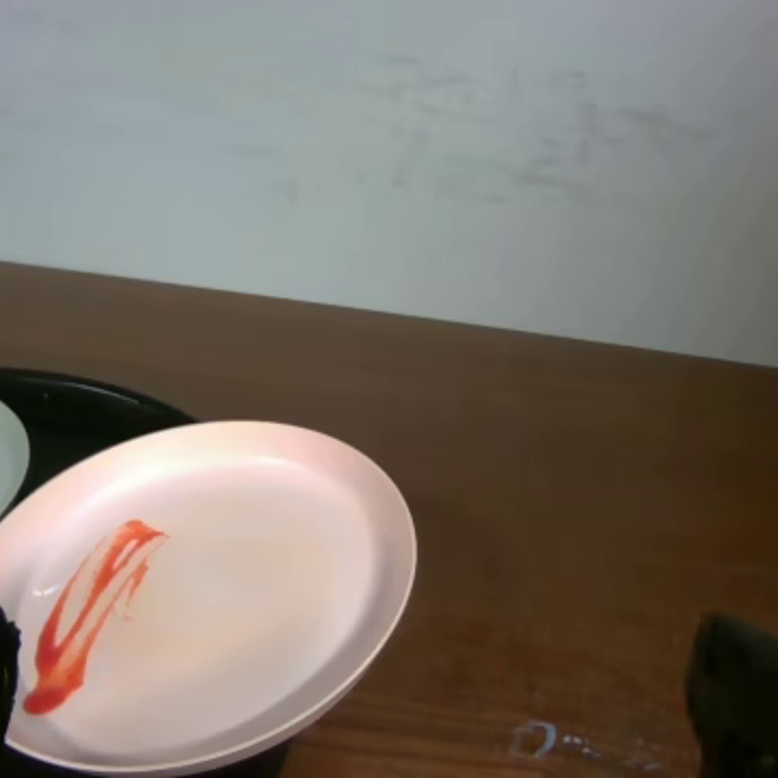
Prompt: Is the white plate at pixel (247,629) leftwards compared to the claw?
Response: Yes

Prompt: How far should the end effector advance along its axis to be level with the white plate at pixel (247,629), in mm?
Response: 143 mm

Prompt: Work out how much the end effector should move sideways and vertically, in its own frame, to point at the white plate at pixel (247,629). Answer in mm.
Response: 41 mm left, then 134 mm down

